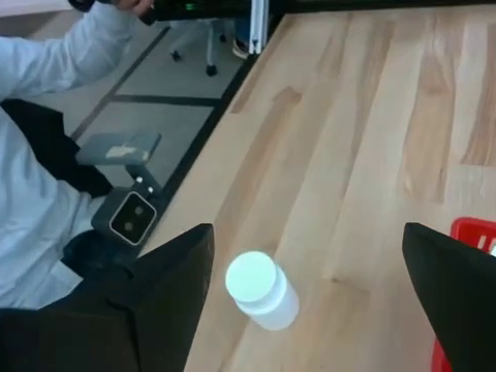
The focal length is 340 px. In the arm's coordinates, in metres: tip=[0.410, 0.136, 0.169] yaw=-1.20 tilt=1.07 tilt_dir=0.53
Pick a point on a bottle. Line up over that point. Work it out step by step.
Bottle: pixel (260, 289)
Where the gripper would land: (369, 357)
Error right in the picture ≈ -0.058 m
Error up in the picture ≈ 0.030 m
Picture right, in the arm's axes = (cos(yaw), sin(yaw)) = (cos(-1.20), sin(-1.20)) = (0.362, -0.932)
Picture up, in the arm's axes = (-sin(yaw), cos(yaw)) = (0.932, 0.362)
Move = error right × picture right + error up × picture up = -0.058 × (0.362, -0.932) + 0.030 × (0.932, 0.362) = (0.007, 0.065) m
Target = tip + move = (0.410, 0.136) + (0.007, 0.065) = (0.417, 0.201) m
Length of the move = √(0.007² + 0.065²) = 0.065 m
Lined up before moving (within 0.02 m)? 0.065 ≥ 0.02, so no
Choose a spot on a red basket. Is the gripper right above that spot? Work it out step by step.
Red basket: pixel (481, 233)
Where the gripper would land: (369, 357)
Error right in the picture ≈ 0.088 m
Error up in the picture ≈ 0.060 m
Picture right, in the arm's axes = (cos(yaw), sin(yaw)) = (cos(-1.20), sin(-1.20)) = (0.362, -0.932)
Picture up, in the arm's axes = (-sin(yaw), cos(yaw)) = (0.932, 0.362)
Move = error right × picture right + error up × picture up = 0.088 × (0.362, -0.932) + 0.060 × (0.932, 0.362) = (0.088, -0.060) m
Target = tip + move = (0.410, 0.136) + (0.088, -0.060) = (0.498, 0.076) m
Length of the move = √(0.088² + (-0.060)²) = 0.107 m
Lined up (within 0.02 m)? 0.107 ≥ 0.02, so no
